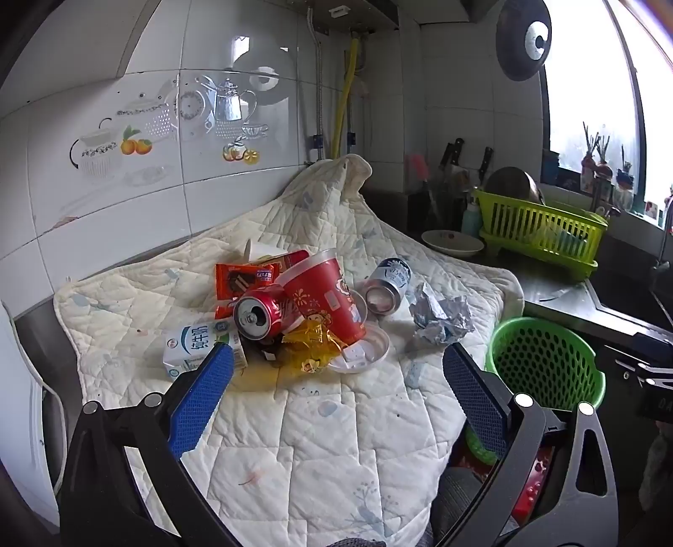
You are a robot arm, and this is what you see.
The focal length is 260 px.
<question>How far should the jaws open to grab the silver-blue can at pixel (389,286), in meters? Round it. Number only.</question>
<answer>0.06</answer>
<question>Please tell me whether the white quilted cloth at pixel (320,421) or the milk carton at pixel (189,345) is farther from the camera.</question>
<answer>milk carton</answer>
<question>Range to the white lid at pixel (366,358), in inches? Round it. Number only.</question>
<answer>13</answer>
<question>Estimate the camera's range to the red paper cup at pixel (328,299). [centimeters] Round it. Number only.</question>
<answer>30</answer>
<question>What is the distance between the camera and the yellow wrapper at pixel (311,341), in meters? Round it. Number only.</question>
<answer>0.26</answer>
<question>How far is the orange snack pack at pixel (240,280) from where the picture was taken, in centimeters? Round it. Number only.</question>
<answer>41</answer>
